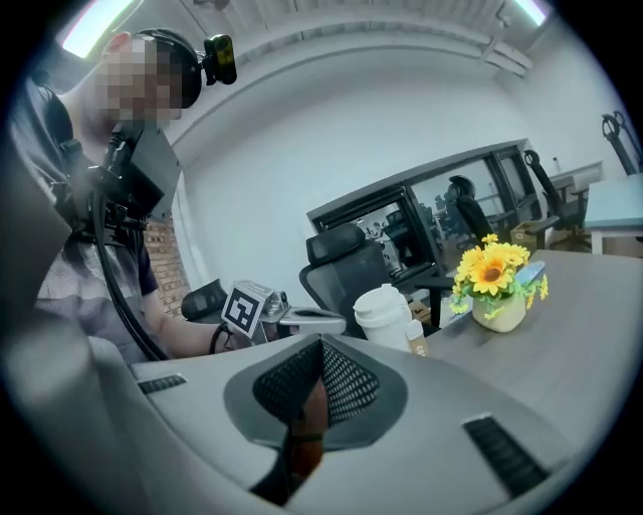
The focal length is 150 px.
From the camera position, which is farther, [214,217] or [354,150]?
[214,217]

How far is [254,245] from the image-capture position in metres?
1.12

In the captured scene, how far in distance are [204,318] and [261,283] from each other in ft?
1.64

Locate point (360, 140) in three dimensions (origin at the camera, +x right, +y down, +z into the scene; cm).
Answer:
(29.7, -90.8, 99.8)

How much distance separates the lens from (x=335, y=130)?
3.315 ft

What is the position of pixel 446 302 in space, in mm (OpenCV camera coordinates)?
(1219, 453, 1204)

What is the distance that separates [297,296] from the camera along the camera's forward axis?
1111 millimetres

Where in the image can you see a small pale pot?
(499, 314)

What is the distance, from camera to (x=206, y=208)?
115.6 centimetres

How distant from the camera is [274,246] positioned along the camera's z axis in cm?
110.3

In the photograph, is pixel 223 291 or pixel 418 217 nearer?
pixel 223 291

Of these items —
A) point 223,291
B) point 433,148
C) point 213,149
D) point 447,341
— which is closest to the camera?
point 447,341

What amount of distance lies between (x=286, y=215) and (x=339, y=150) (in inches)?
25.50

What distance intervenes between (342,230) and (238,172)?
1.05 m

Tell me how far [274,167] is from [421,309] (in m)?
1.76

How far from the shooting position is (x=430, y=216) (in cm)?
123.3

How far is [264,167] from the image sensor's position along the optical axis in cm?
108.2

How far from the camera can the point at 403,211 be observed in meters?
1.30
